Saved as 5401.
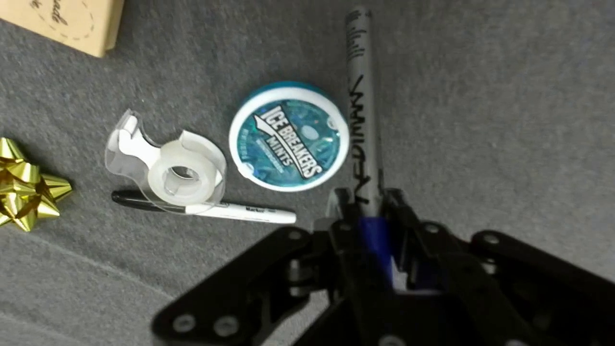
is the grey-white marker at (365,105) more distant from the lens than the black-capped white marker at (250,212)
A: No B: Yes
A
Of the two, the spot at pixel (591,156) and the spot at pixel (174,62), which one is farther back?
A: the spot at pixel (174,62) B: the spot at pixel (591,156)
B
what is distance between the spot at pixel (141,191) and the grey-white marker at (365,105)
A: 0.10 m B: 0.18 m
B
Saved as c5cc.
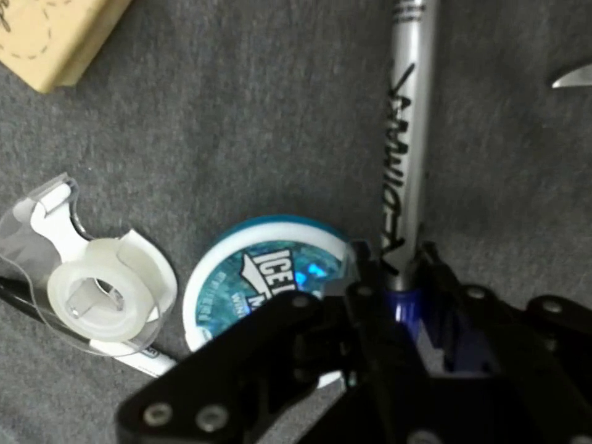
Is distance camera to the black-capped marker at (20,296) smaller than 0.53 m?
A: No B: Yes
B
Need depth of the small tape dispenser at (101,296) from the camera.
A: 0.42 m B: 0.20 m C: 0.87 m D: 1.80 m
B
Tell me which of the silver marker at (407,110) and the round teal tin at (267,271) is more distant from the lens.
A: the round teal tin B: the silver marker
A
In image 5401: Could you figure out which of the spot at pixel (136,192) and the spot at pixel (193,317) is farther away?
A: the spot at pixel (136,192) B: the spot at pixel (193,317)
A
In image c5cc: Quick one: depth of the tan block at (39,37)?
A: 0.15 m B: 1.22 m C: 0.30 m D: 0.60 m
A
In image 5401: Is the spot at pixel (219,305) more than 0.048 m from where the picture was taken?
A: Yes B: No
A
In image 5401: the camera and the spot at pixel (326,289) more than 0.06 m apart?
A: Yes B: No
A
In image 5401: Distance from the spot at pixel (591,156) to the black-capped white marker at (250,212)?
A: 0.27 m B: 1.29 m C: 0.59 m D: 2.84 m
A
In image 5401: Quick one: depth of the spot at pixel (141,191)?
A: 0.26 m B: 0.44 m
A
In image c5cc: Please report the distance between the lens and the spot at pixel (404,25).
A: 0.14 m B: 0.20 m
A
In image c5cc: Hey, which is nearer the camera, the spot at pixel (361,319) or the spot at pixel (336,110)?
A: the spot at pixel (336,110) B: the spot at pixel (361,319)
B
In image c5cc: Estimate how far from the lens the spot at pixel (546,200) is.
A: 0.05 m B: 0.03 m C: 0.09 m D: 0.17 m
D
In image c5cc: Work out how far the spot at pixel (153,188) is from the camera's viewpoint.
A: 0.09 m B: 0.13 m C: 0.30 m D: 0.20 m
D
